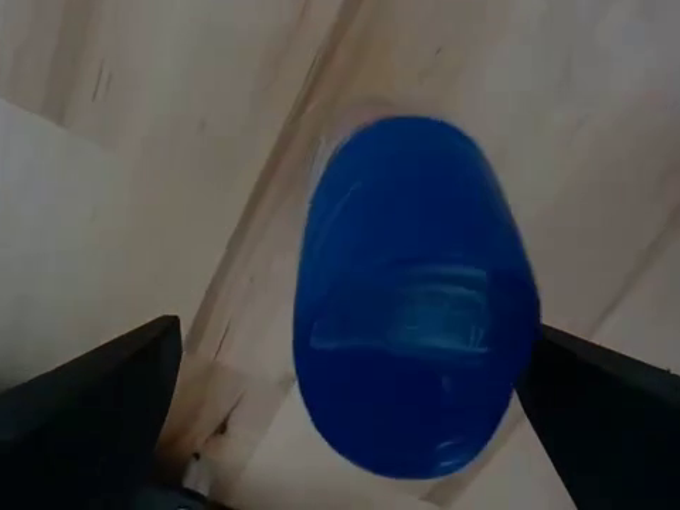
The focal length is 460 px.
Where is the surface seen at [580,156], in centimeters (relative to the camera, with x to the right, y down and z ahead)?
(8.0, -3.3, 15.9)

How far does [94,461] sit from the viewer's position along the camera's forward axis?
67 millimetres

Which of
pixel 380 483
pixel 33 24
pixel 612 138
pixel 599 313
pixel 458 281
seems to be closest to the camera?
pixel 458 281

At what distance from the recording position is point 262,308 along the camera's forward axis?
0.17 metres

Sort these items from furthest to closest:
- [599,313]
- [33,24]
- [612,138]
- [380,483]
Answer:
[380,483]
[599,313]
[612,138]
[33,24]

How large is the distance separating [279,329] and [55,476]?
0.12m

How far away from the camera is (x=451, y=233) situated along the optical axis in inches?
2.78

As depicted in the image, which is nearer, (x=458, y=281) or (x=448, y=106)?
(x=458, y=281)

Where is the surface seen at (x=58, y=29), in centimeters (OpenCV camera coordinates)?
(-8.6, -6.9, 13.4)

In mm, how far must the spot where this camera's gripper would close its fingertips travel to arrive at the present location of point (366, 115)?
76

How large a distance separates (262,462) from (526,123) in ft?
0.56

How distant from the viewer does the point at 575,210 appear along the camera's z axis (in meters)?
0.17

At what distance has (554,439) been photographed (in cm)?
9.1

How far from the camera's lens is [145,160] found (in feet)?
0.49

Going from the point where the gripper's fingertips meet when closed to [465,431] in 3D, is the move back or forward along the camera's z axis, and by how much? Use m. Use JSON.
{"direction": "back", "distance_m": 0.031}

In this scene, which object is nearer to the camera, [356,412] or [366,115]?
[356,412]

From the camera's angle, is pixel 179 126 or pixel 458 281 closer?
pixel 458 281

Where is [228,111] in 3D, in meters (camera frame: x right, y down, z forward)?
(-0.036, -0.046, 0.146)

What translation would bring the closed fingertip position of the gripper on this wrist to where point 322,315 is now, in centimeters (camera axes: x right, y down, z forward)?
(-0.5, -1.1, -3.9)

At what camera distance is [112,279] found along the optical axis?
0.537 feet

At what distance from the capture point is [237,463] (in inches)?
7.75

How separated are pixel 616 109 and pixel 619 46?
1.9 centimetres

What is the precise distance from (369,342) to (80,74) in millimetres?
130

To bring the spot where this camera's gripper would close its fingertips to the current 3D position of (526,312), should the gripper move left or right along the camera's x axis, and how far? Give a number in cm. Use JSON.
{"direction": "right", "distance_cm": 2.7}

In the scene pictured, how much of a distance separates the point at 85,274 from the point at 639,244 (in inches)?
7.93

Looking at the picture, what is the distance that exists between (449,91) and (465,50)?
0.01 meters

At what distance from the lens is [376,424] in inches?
3.04
